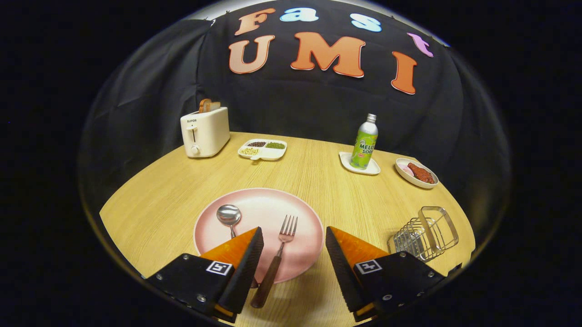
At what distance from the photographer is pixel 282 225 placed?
0.24m

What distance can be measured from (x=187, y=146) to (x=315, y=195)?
0.44 metres

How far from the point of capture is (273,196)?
11.47 inches

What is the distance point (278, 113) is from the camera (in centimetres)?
73.2

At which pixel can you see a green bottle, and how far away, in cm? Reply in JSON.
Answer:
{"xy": [364, 143], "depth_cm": 40.3}

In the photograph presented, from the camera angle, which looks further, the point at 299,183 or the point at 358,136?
the point at 358,136

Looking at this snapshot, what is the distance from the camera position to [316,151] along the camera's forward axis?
564 millimetres

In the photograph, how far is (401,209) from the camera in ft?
0.94

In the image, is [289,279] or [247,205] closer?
[289,279]

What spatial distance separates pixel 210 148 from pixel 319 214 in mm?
400

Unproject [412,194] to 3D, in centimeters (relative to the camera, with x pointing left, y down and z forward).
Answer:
(-35.4, 8.4, 33.7)

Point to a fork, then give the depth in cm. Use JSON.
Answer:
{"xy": [278, 254], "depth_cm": 18.7}

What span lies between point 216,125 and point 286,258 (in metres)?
0.47

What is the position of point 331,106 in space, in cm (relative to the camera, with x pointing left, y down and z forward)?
(-18.2, -35.3, 65.4)

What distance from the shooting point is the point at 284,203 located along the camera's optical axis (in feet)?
0.93

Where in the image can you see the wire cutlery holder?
(425,235)

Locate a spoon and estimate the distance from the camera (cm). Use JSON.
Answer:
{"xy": [228, 215], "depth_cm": 23.3}

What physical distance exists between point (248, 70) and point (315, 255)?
912mm

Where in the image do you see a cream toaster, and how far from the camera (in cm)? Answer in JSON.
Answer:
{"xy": [204, 131], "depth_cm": 38.6}

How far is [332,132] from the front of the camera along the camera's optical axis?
72.8 centimetres

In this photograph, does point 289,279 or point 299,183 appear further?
point 299,183

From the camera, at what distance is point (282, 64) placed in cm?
56.0

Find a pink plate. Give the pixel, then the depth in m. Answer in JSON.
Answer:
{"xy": [258, 206], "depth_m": 0.274}
